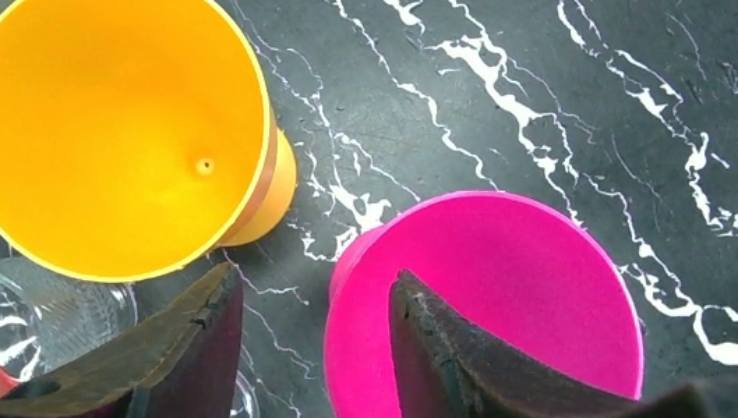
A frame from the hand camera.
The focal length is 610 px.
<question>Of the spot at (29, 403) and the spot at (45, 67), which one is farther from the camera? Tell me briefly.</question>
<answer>The spot at (45, 67) is the more distant one.</answer>
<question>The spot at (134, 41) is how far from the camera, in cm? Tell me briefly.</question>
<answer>Around 18.2 cm.</answer>
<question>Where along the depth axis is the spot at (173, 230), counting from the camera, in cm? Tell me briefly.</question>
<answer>Approximately 21.4 cm.</answer>
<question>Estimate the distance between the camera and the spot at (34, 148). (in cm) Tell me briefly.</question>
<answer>I'd say 17.3 cm.</answer>
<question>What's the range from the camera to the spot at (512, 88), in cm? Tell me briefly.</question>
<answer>Roughly 33.0 cm.</answer>
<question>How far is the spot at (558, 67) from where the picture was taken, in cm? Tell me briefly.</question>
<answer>The camera is 33.2 cm from the spot at (558, 67).</answer>
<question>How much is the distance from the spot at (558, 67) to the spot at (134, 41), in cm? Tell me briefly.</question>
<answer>I get 23.1 cm.</answer>
